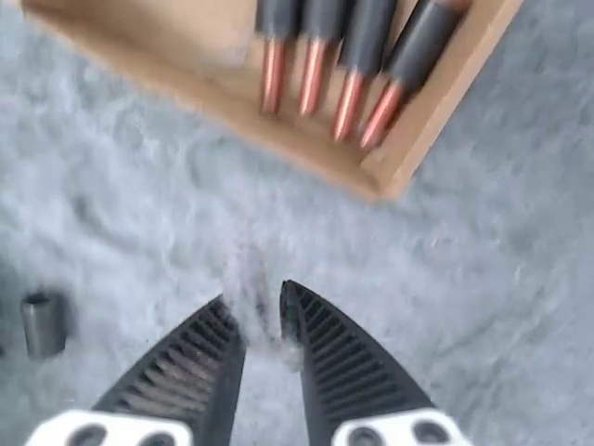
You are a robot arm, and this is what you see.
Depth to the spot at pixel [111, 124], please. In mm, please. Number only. 196
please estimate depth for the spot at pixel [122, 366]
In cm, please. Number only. 23.9
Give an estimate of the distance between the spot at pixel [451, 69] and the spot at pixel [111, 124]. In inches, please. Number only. 6.0
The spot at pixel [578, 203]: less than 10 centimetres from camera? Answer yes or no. no
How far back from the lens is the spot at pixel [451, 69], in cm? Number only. 16.3
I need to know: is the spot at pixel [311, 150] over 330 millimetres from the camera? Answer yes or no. no
